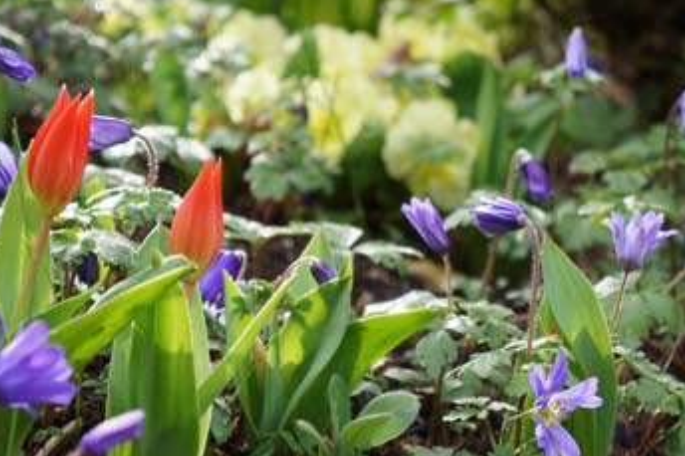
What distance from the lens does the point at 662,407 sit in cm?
200

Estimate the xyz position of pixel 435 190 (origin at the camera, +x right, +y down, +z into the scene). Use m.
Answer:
(0.19, -0.08, 3.09)

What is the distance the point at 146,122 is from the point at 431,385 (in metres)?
1.13

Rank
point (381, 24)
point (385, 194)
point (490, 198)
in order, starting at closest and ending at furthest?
1. point (490, 198)
2. point (385, 194)
3. point (381, 24)

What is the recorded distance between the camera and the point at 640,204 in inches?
89.4

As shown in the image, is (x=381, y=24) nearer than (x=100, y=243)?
No

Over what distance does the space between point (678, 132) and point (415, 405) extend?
104cm

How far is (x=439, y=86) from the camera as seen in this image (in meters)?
3.55

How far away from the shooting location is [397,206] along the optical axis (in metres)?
3.23

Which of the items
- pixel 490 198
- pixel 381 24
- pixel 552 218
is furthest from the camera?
pixel 381 24

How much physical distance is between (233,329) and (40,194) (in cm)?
37

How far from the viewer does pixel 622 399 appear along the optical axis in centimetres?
215

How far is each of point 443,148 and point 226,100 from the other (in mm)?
493

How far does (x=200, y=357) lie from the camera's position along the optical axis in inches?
74.4

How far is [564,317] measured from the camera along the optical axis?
205cm

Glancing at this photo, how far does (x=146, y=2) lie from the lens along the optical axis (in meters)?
3.57

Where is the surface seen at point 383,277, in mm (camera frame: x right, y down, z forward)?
(80, 97, 2989)

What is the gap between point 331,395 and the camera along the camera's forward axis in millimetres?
2004

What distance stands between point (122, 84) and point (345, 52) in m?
0.50

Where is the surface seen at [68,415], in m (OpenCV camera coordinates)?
(-0.37, 0.26, 2.07)

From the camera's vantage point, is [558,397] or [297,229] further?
[297,229]

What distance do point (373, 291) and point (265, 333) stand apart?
78 centimetres

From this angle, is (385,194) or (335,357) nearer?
(335,357)
